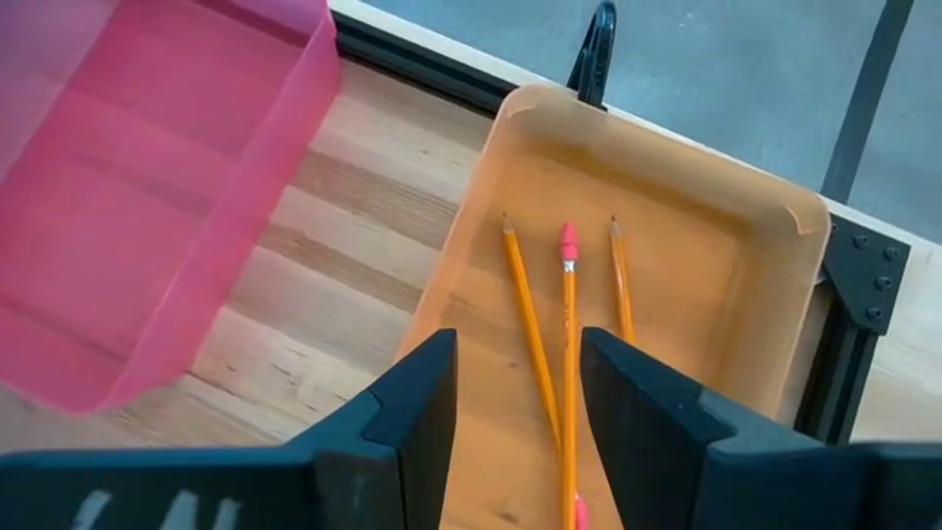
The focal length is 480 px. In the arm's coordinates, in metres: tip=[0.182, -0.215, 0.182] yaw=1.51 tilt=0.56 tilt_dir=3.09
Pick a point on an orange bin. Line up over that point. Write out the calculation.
Orange bin: at (724, 227)
Spot straight below the gripper: (500, 356)
Error right in the picture ~ 0.148 m
Error up in the picture ~ 0.084 m
Picture right, in the arm's axes = (cos(yaw), sin(yaw)) = (cos(1.51), sin(1.51)) = (0.061, 0.998)
Picture up, in the arm's axes = (-sin(yaw), cos(yaw)) = (-0.998, 0.061)
Move = error right * picture right + error up * picture up = 0.148 * (0.061, 0.998) + 0.084 * (-0.998, 0.061) = (-0.075, 0.153) m
Goal = tip + move = (0.182, -0.215) + (-0.075, 0.153) = (0.107, -0.062) m
Length of the move = sqrt((-0.075)**2 + 0.153**2) = 0.170 m
Lined up already (within 0.02 m)? 0.170 >= 0.02, so no
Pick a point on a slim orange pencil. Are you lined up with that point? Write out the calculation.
Slim orange pencil: at (620, 258)
Spot straight below the gripper: (500, 356)
Error right in the picture ~ 0.077 m
Error up in the picture ~ 0.063 m
Picture right, in the arm's axes = (cos(yaw), sin(yaw)) = (cos(1.51), sin(1.51)) = (0.061, 0.998)
Picture up, in the arm's axes = (-sin(yaw), cos(yaw)) = (-0.998, 0.061)
Move = error right * picture right + error up * picture up = 0.077 * (0.061, 0.998) + 0.063 * (-0.998, 0.061) = (-0.058, 0.081) m
Goal = tip + move = (0.182, -0.215) + (-0.058, 0.081) = (0.124, -0.134) m
Length of the move = sqrt((-0.058)**2 + 0.081**2) = 0.100 m
Lined up (within 0.02 m)? 0.100 >= 0.02, so no
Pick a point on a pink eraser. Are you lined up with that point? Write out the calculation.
Pink eraser: at (567, 237)
Spot straight below the gripper: (500, 356)
Error right in the picture ~ 0.043 m
Error up in the picture ~ 0.075 m
Picture right, in the arm's axes = (cos(yaw), sin(yaw)) = (cos(1.51), sin(1.51)) = (0.061, 0.998)
Picture up, in the arm's axes = (-sin(yaw), cos(yaw)) = (-0.998, 0.061)
Move = error right * picture right + error up * picture up = 0.043 * (0.061, 0.998) + 0.075 * (-0.998, 0.061) = (-0.072, 0.047) m
Goal = tip + move = (0.182, -0.215) + (-0.072, 0.047) = (0.110, -0.168) m
Length of the move = sqrt((-0.072)**2 + 0.047**2) = 0.086 m
Lined up (within 0.02 m)? 0.086 >= 0.02, so no
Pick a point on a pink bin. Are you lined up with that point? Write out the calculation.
Pink bin: at (168, 93)
Spot straight below the gripper: (500, 356)
Error right in the picture ~ -0.227 m
Error up in the picture ~ 0.176 m
Picture right, in the arm's axes = (cos(yaw), sin(yaw)) = (cos(1.51), sin(1.51)) = (0.061, 0.998)
Picture up, in the arm's axes = (-sin(yaw), cos(yaw)) = (-0.998, 0.061)
Move = error right * picture right + error up * picture up = -0.227 * (0.061, 0.998) + 0.176 * (-0.998, 0.061) = (-0.189, -0.216) m
Goal = tip + move = (0.182, -0.215) + (-0.189, -0.216) = (-0.007, -0.431) m
Length of the move = sqrt((-0.189)**2 + (-0.216)**2) = 0.287 m
Lined up (within 0.02 m)? 0.287 >= 0.02, so no
